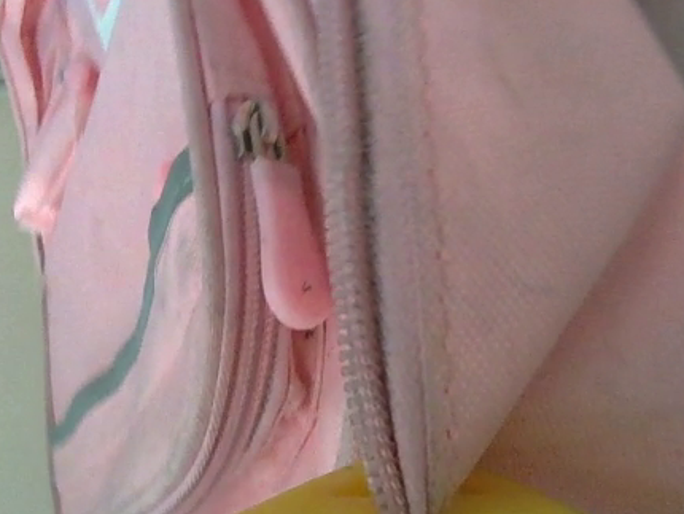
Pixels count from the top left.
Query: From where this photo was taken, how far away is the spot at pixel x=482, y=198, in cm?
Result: 7.6 cm
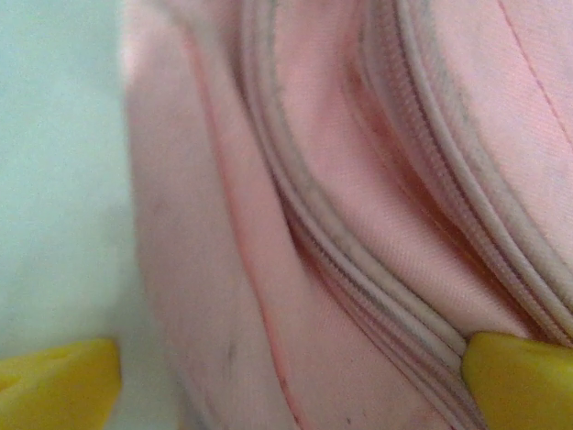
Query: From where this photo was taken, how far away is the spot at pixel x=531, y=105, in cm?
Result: 8.7 cm
